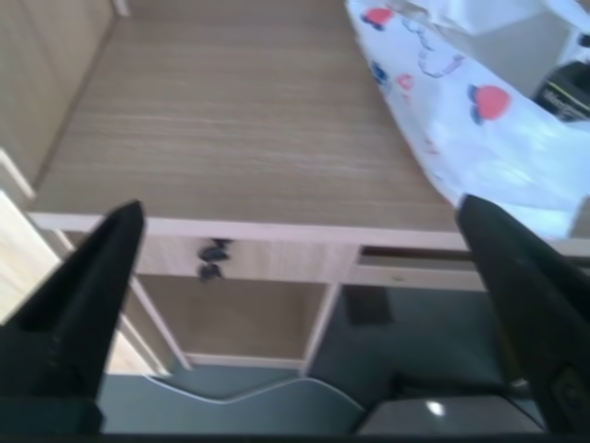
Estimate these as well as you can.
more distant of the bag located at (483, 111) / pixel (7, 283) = pixel (7, 283)
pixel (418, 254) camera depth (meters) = 0.468
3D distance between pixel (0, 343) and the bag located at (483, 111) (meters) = 0.338
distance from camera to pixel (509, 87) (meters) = 0.316
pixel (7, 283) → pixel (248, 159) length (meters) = 0.368
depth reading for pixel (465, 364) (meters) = 1.041
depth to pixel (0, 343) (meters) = 0.073
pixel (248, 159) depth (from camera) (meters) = 0.408
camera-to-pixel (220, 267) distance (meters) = 0.469
